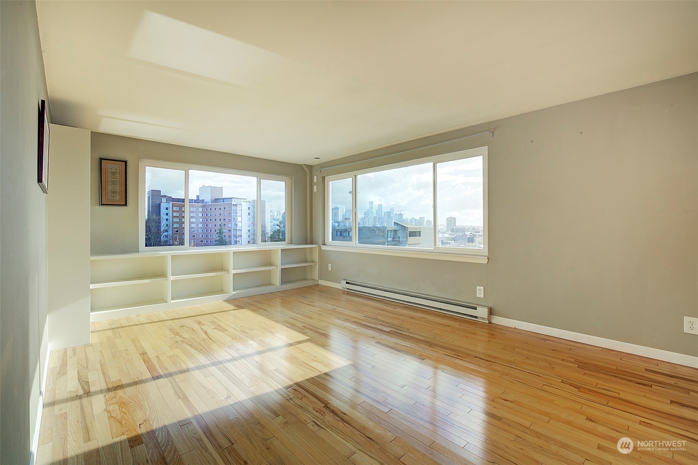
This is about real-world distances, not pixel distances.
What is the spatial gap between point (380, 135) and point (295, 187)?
2581mm

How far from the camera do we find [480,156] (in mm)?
4027

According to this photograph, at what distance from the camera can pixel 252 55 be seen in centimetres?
238

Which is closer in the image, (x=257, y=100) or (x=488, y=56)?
(x=488, y=56)

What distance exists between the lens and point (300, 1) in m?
1.80

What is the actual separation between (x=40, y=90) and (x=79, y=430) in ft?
7.53

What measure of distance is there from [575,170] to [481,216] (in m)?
1.09

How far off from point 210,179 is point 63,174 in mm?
2370

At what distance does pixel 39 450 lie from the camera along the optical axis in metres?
1.72

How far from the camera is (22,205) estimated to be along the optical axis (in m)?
1.45

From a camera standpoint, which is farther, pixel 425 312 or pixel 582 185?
pixel 425 312

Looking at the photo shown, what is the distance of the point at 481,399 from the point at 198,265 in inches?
181

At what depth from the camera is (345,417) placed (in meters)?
2.01

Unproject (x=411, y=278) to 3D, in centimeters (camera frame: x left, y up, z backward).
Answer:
(-95, -69, -477)

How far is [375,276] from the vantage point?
5.35 meters

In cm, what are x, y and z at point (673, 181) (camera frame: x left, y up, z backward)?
(-286, 45, -277)

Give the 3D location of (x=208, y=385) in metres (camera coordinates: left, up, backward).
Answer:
(1.09, -1.18, -2.43)

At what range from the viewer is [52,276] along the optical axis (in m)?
3.06

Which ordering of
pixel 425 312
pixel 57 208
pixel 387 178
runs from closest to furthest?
1. pixel 57 208
2. pixel 425 312
3. pixel 387 178

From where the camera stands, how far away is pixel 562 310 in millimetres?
3363

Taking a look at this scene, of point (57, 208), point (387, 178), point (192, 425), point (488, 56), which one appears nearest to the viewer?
point (192, 425)

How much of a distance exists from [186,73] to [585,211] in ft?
13.2

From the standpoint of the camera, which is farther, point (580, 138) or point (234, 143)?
point (234, 143)
